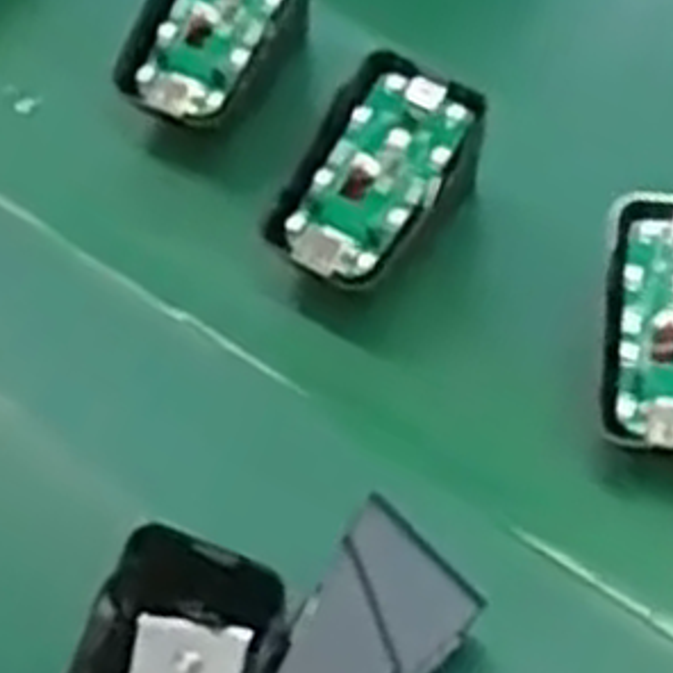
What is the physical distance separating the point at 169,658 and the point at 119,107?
0.21m

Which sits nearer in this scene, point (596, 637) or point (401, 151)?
point (596, 637)

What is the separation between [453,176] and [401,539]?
144mm

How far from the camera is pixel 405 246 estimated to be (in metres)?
0.51

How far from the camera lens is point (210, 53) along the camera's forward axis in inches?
21.38

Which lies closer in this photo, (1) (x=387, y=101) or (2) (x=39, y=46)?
(1) (x=387, y=101)

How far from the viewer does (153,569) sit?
16.57 inches

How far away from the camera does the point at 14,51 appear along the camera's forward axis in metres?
0.59

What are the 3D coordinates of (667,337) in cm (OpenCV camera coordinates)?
(8.9, 0.0, 46.6)

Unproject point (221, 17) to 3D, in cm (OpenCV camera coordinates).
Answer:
(-3.5, -9.9, 54.5)

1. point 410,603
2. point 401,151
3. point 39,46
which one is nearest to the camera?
point 410,603

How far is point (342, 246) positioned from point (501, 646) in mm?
128

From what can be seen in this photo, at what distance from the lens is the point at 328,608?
39.7cm

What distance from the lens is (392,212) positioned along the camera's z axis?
500mm

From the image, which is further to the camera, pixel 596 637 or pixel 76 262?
pixel 76 262

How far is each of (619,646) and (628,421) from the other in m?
0.06

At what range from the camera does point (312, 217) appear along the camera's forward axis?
0.51 metres

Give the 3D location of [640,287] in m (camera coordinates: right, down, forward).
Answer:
(0.082, -0.013, 0.471)

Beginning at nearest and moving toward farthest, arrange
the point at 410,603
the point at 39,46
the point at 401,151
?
1. the point at 410,603
2. the point at 401,151
3. the point at 39,46

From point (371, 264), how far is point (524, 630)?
0.388 ft

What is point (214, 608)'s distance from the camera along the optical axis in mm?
419

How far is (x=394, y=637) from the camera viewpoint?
0.40 meters
